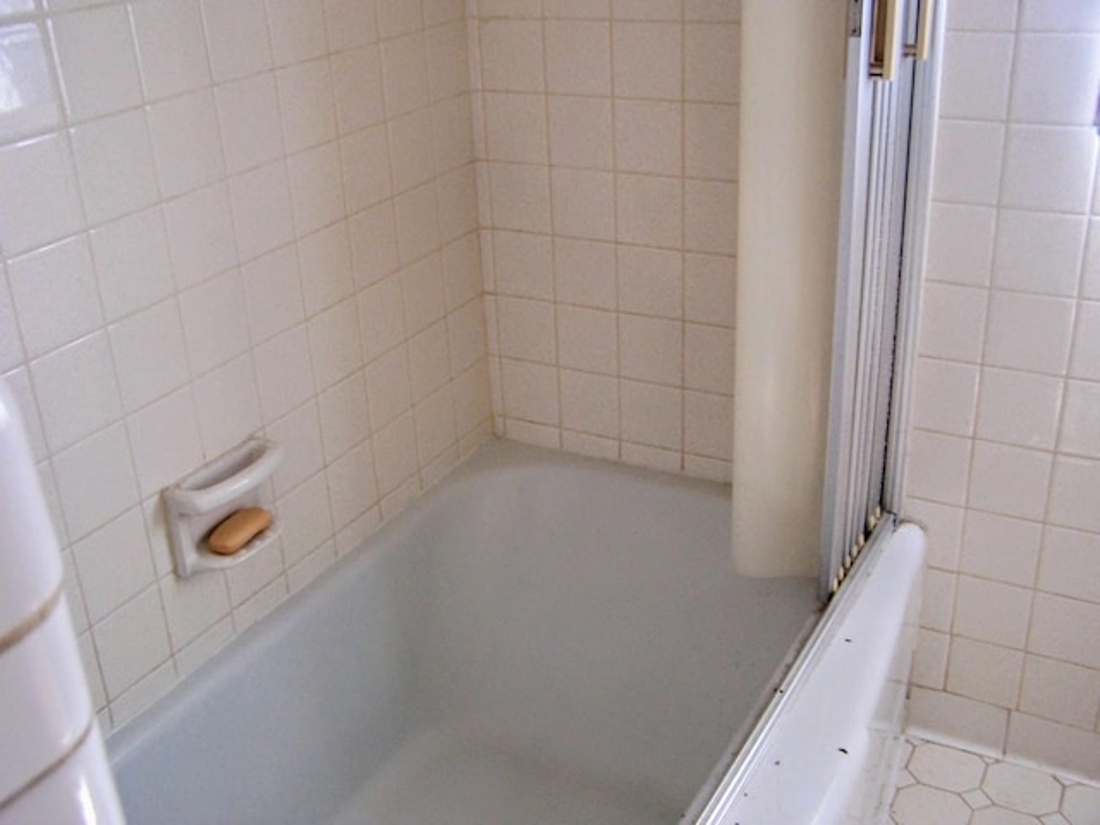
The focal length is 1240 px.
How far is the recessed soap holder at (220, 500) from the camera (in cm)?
153.3
